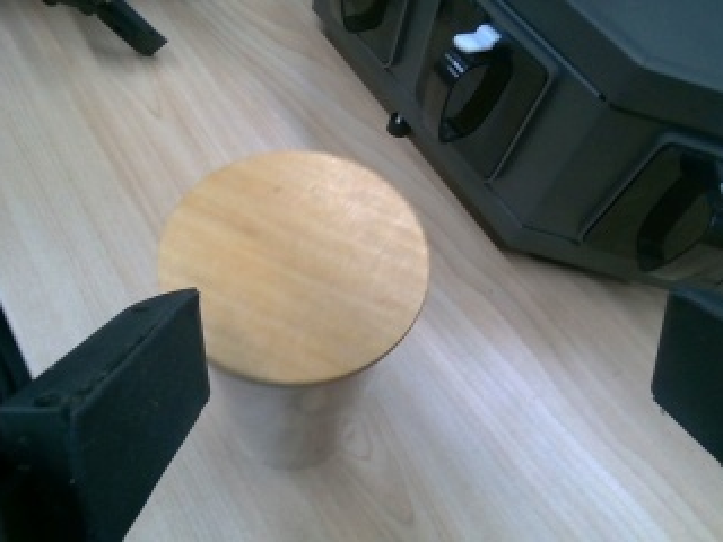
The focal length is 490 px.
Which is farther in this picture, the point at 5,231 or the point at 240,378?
the point at 5,231

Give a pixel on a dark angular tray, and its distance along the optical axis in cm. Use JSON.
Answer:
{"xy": [586, 147], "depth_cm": 22.6}

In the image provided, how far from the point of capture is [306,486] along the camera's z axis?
240 millimetres

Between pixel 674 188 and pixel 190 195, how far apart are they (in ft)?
0.725

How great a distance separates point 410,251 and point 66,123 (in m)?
0.300

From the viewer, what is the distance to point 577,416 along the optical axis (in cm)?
27.2

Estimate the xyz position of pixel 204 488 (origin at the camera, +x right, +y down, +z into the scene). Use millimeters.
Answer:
(-74, 103, 235)

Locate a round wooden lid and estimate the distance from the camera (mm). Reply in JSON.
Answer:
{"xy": [294, 265], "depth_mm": 122}

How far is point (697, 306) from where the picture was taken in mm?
78

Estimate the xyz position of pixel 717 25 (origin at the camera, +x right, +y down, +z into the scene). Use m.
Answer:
(0.191, -0.131, 0.253)

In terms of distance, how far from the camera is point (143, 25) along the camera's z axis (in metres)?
0.343

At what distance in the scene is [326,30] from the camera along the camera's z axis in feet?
1.333

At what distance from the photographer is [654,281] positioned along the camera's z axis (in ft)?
0.953

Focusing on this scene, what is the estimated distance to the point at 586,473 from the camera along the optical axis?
25.8cm

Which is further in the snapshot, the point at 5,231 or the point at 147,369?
the point at 5,231

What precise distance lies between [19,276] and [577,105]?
11.80 inches

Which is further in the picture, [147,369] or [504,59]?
[504,59]

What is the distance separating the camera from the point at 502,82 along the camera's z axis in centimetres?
24.7

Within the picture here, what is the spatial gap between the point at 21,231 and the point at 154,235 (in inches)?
2.82
